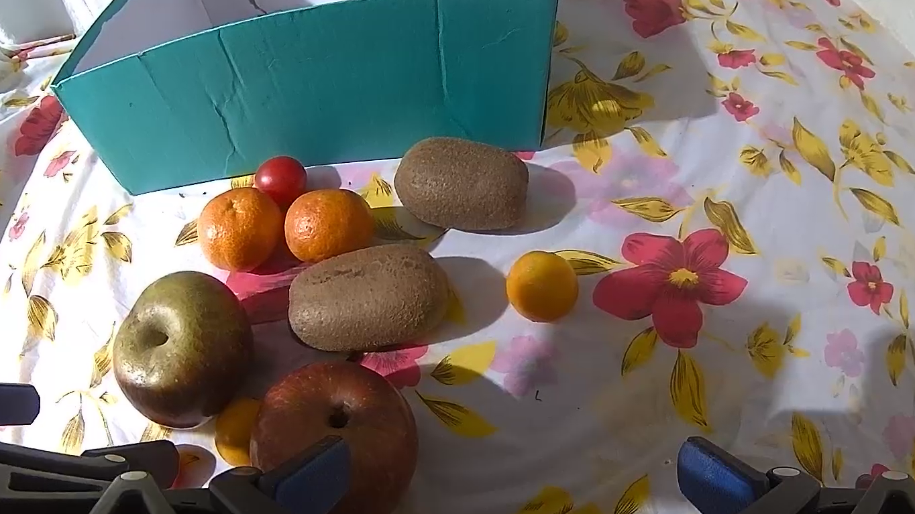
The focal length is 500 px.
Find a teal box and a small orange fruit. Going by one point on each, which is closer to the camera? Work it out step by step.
Teal box: pixel (365, 21), depth ≈ 18.5 cm
Small orange fruit: pixel (541, 282), depth ≈ 21.7 cm
Comparison: 18.5 < 21.7
Closer: teal box
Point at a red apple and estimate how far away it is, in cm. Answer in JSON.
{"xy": [317, 400], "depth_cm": 16.9}
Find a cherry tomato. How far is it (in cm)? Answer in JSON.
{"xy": [284, 179], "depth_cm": 24.1}
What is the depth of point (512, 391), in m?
0.220
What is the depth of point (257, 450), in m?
0.161
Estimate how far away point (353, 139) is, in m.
0.251
